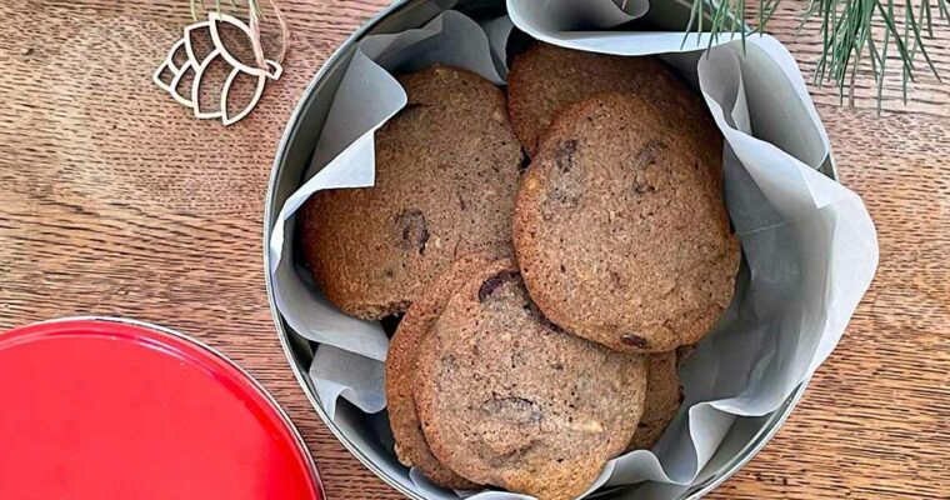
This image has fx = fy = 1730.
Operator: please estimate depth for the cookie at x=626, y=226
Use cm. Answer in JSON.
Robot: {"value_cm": 59.4}
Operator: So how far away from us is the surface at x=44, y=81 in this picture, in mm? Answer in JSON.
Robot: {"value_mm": 644}
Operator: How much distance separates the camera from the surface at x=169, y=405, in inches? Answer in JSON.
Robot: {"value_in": 24.5}
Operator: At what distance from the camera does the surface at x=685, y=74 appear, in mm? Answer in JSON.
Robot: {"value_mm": 626}
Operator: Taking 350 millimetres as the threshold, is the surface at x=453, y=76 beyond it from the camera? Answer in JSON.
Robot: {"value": true}
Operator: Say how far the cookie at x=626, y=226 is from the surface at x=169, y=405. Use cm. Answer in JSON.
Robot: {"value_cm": 17.6}
